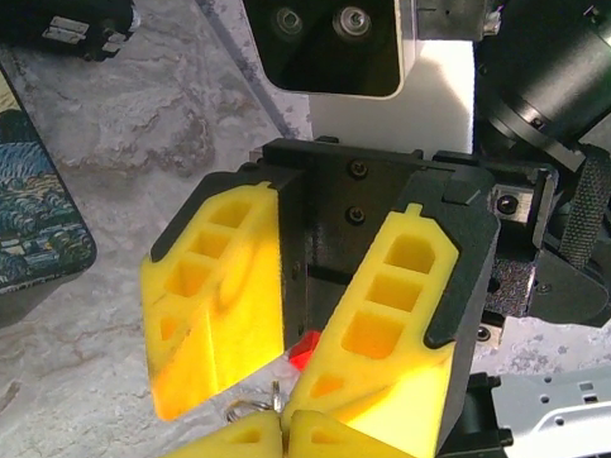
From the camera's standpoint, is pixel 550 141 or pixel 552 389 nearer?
pixel 550 141

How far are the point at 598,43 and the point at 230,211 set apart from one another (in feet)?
0.44

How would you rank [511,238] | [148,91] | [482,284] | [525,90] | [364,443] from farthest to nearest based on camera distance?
[148,91]
[525,90]
[511,238]
[482,284]
[364,443]

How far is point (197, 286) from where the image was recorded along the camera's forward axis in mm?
126

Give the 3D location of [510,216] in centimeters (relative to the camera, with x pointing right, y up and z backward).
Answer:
(5.9, 0.3, -14.7)

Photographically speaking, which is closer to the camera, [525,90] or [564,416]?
[525,90]

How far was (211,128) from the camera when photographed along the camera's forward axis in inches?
21.84

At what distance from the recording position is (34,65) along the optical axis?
1.304 ft

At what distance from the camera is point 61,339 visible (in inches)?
11.98

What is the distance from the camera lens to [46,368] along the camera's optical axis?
28.8cm

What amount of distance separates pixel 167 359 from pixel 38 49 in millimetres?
392

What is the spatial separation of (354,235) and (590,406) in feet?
0.97

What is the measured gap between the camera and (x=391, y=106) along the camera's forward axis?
6.09 inches

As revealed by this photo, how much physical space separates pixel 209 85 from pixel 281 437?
56.6 centimetres

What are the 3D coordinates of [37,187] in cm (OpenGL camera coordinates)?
(-13.7, 2.1, -24.5)

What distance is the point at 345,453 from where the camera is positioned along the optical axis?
0.236ft

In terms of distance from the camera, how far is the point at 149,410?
1.078ft

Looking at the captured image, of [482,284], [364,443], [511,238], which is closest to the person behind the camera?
[364,443]

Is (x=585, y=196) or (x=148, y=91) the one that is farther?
(x=148, y=91)

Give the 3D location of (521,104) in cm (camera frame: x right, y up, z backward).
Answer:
(7.8, 4.5, -18.7)

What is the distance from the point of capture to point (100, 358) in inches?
12.57

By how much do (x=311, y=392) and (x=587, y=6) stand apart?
0.517ft

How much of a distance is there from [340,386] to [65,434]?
0.25m
